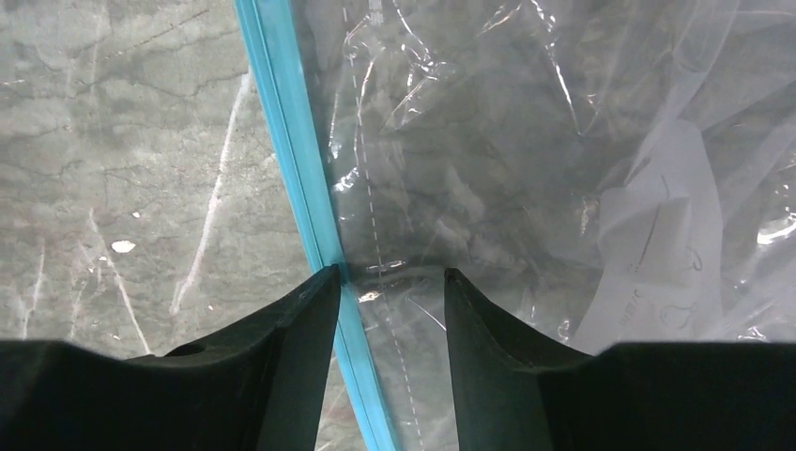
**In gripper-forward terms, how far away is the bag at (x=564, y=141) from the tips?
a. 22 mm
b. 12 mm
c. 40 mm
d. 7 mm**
a.

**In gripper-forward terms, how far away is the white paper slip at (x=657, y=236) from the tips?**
10 mm

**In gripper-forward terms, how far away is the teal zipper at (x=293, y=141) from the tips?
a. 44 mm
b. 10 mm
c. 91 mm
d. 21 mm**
d.

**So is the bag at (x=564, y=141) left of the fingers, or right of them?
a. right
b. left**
a.

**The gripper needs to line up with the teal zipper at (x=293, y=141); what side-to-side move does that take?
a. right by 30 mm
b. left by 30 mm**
b.

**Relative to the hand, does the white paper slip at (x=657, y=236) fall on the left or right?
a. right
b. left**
a.

